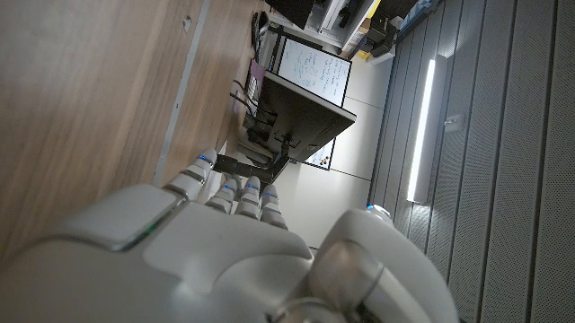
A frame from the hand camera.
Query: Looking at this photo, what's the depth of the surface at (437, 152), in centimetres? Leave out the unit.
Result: 158.7
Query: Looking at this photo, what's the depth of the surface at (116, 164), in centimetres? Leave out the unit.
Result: 16.9
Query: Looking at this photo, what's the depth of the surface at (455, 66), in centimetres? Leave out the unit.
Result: 160.7
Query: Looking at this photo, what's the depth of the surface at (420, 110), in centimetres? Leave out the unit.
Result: 185.8
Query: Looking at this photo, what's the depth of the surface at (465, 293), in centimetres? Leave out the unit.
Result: 118.8
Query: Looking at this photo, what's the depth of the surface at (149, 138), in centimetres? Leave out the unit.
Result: 21.0
